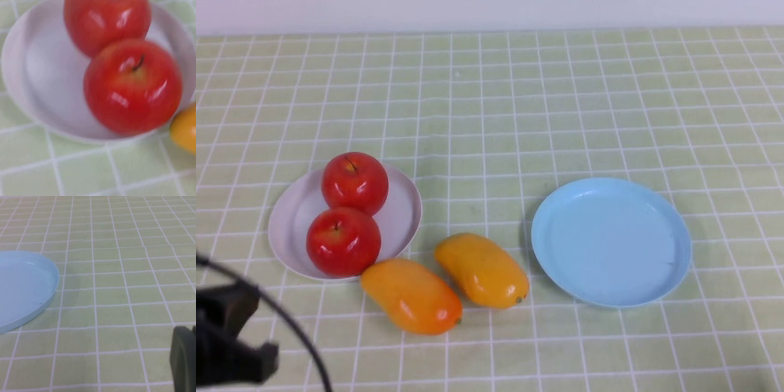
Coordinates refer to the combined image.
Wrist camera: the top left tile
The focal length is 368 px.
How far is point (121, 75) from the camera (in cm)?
27.5
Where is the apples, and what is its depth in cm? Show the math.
Location: (133, 85)
Endpoints: (87, 101), (179, 71)
Apparent span = sqrt((179 - 87)^2 + (101 - 71)^2) = 97 px
Actual span ≈ 7.6 cm
Depth = focal length * actual span / apparent span = 368 * 7.6 / 97 = 28.8 cm
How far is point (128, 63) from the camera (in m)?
0.278
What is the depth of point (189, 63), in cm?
35.8
